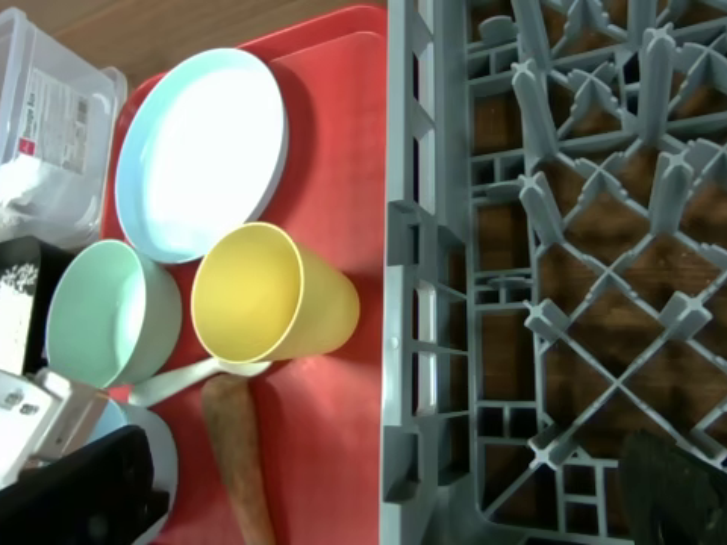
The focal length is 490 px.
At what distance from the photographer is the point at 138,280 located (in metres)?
0.421

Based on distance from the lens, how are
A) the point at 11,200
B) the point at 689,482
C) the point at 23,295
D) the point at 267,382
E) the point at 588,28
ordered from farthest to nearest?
the point at 23,295 > the point at 11,200 > the point at 267,382 > the point at 588,28 > the point at 689,482

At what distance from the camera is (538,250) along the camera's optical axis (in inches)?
10.39

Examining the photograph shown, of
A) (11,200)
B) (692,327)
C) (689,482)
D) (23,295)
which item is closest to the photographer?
(689,482)

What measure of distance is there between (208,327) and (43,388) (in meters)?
0.085

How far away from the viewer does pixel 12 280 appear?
526 millimetres

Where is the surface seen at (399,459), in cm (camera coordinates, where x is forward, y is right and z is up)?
(20.1, 1.5, -7.7)

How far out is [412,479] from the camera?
20.6 centimetres

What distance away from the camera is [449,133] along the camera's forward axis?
0.268 m

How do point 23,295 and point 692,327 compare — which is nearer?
point 692,327

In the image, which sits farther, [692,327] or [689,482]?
[692,327]

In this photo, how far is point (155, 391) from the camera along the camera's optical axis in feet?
1.268

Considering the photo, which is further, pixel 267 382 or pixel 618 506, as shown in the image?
pixel 267 382

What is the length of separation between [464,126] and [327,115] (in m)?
0.118

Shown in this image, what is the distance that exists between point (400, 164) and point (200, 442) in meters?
0.263

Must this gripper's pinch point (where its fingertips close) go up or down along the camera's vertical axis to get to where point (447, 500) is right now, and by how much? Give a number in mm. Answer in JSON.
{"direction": "down", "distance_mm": 70}

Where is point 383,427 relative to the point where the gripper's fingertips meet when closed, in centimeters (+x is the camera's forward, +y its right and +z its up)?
(10.0, 0.4, -2.7)

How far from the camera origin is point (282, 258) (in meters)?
0.292

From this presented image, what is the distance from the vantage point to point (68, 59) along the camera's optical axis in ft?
1.480

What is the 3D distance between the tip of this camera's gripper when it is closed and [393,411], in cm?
10.2

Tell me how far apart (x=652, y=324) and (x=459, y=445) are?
4.58 inches

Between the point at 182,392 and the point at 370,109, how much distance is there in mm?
255

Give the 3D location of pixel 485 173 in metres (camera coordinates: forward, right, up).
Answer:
(0.295, 0.074, 0.060)

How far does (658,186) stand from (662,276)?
0.244 feet

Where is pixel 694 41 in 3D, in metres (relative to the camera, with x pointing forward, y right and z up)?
(0.248, 0.174, 0.122)

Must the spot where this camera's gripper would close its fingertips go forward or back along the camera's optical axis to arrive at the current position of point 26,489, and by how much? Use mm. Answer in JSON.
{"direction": "back", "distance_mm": 27}

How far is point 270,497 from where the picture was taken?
12.83 inches
